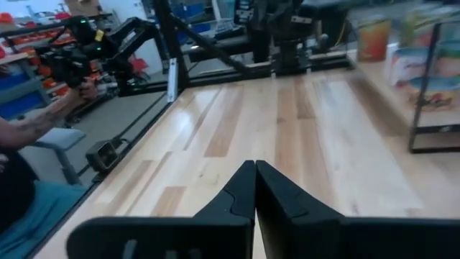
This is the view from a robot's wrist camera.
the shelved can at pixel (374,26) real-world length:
4.2 inches
